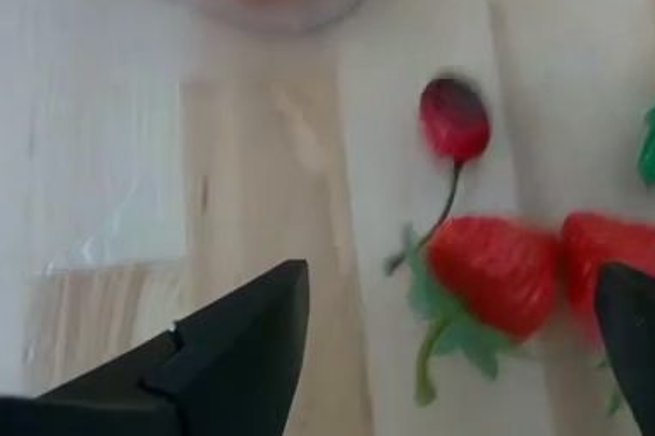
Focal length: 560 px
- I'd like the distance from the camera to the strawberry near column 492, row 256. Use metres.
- Around 0.121m.
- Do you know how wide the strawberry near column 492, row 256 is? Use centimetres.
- Around 3.0cm across.
